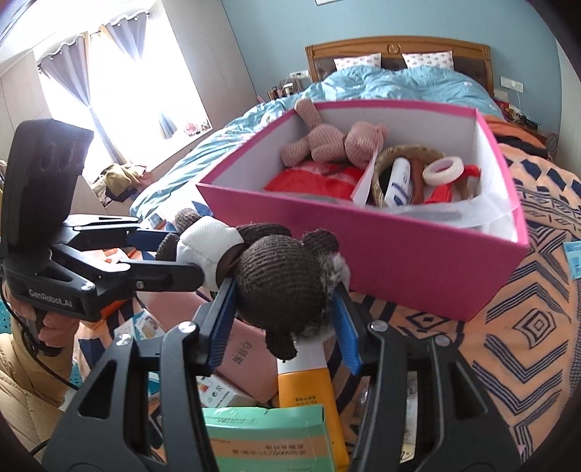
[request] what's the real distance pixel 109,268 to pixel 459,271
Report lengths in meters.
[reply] 0.2 metres.
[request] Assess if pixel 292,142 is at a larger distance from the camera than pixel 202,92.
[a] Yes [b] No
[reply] [b] No
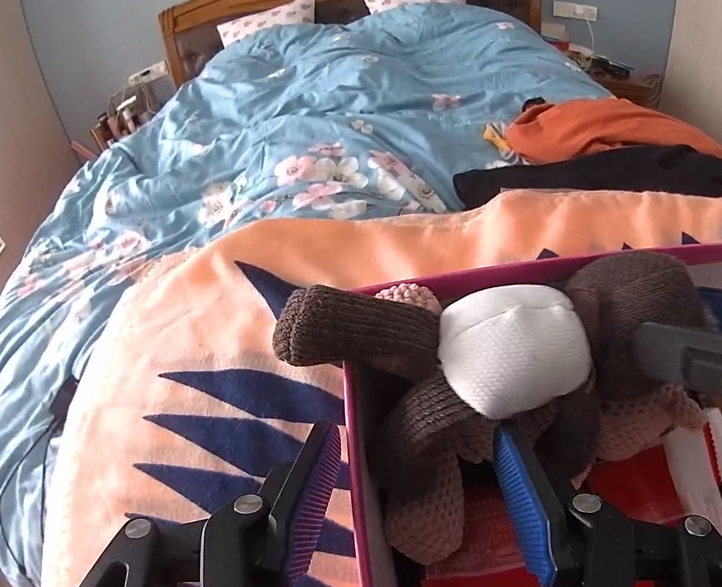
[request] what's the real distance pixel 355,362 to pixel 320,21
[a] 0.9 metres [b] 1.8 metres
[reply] [b] 1.8 metres
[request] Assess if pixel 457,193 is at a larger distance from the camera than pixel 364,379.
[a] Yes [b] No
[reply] [a] Yes
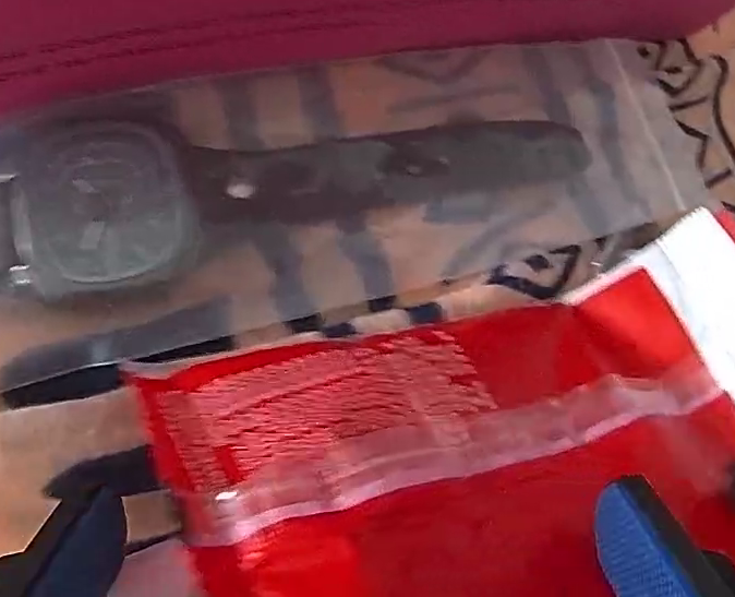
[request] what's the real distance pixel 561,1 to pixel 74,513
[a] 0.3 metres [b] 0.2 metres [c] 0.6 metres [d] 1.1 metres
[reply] [b] 0.2 metres
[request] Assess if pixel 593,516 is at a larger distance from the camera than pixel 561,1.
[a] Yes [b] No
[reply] [b] No
